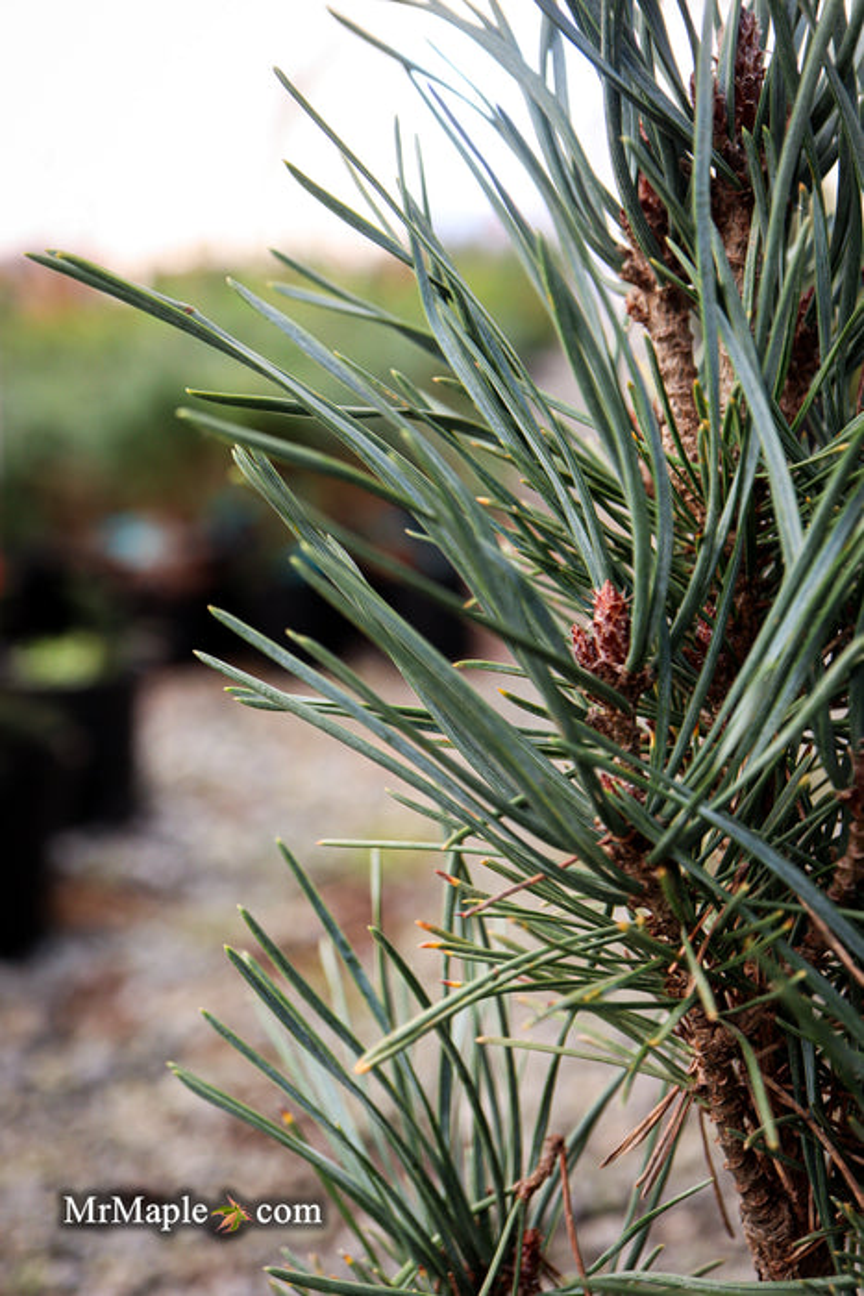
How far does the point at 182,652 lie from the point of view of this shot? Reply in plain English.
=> Roughly 3.21 m from the viewpoint.
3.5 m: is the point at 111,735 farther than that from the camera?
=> no
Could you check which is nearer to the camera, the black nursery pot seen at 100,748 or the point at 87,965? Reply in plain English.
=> The point at 87,965 is in front.
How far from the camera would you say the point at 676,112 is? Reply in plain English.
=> 0.83 m.
